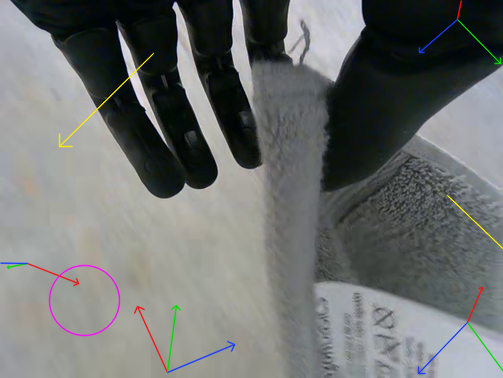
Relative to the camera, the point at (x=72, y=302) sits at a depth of 40 centimeters.
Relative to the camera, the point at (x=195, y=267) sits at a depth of 46 centimeters.
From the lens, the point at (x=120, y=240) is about 45 centimeters away.
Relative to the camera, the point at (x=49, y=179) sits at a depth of 46 centimeters.
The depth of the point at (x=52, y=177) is 46 centimeters.
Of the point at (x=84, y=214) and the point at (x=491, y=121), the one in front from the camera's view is the point at (x=84, y=214).
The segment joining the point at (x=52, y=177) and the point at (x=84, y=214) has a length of 8 centimeters.
